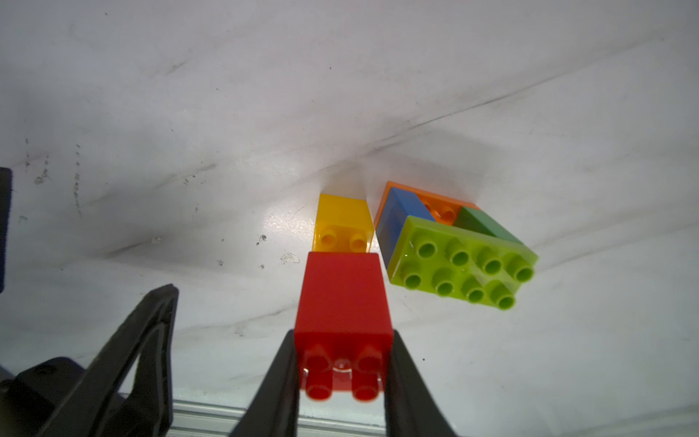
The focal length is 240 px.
Is the lime-green brick @ (465, 261) in the direction the gripper goes when it moves left in the camera image?
Answer: no
For a loop over y counting up from 0 in top-left-origin pixel coordinates, which is reached first, the yellow brick @ (343, 223) or the red brick @ (343, 295)?
Answer: the yellow brick
If I tell you to grab whichever is farther right in the image, which do you take, the yellow brick @ (343, 223) or the lime-green brick @ (465, 261)?
Answer: the lime-green brick
